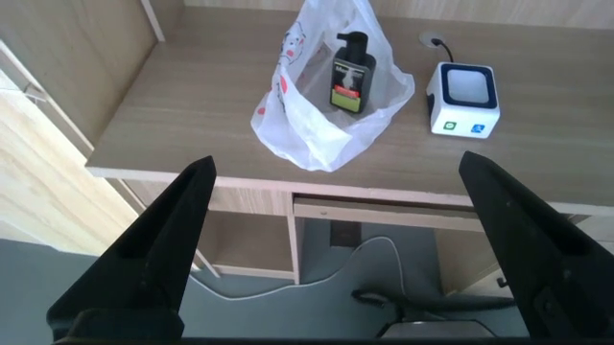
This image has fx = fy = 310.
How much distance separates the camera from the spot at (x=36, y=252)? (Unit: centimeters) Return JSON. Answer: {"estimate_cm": 114.6}
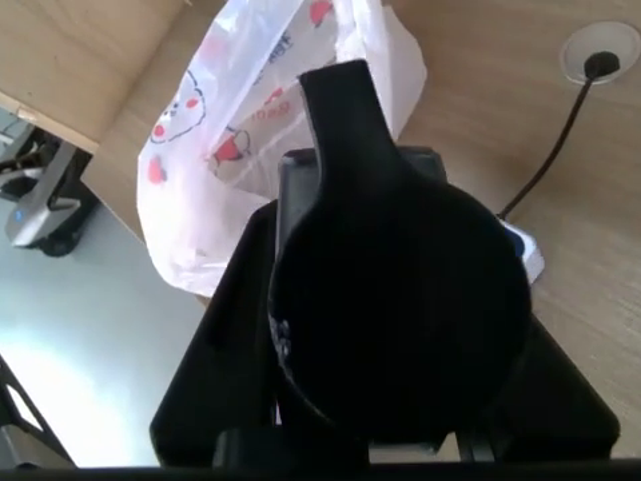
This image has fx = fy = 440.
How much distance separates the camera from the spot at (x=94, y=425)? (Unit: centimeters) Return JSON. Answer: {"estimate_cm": 153.9}
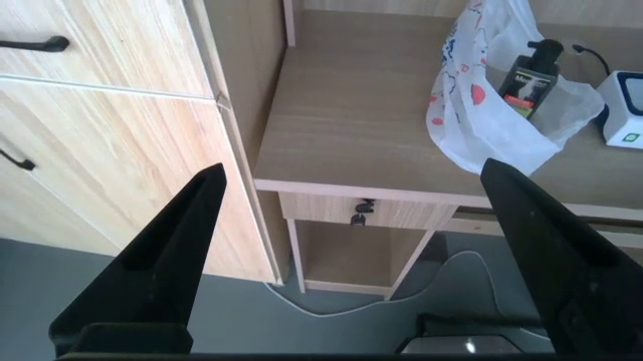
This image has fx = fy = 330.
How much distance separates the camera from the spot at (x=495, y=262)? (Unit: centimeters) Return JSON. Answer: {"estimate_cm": 114.6}
